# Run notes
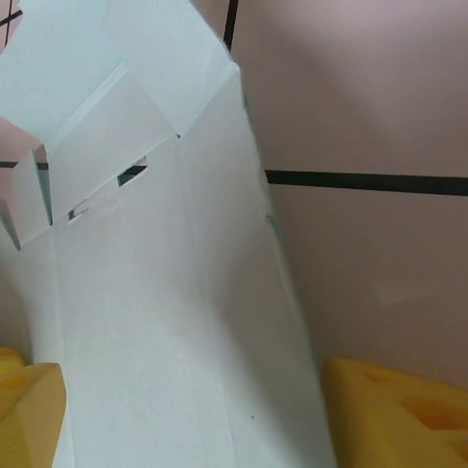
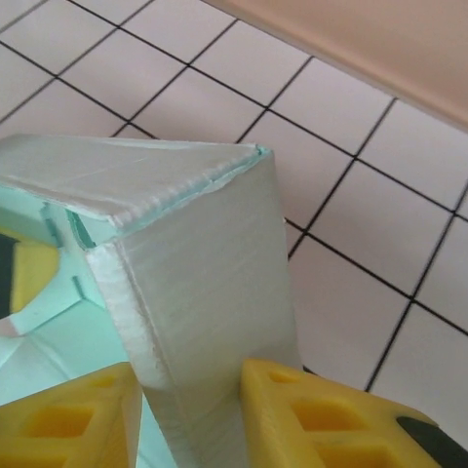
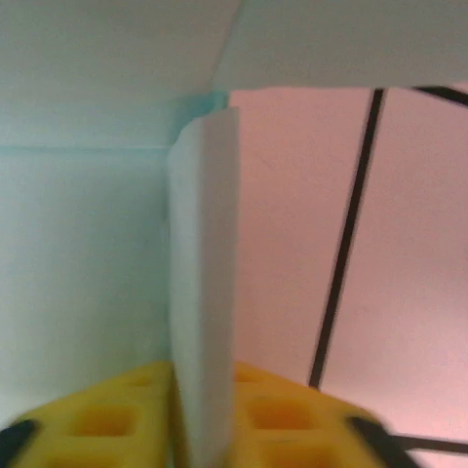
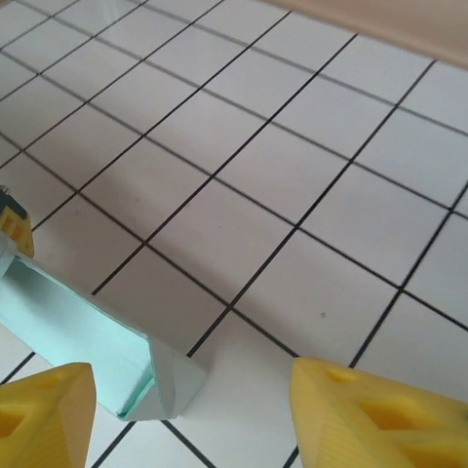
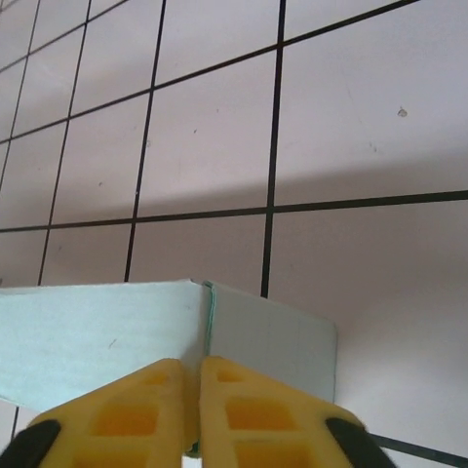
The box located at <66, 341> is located 49 mm from the end effector's fingertips.
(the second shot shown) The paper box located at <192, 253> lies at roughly 79 mm from the camera.
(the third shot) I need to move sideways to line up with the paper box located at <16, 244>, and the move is 40 mm left.
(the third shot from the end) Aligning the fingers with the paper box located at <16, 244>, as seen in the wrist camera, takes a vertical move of 32 mm up.
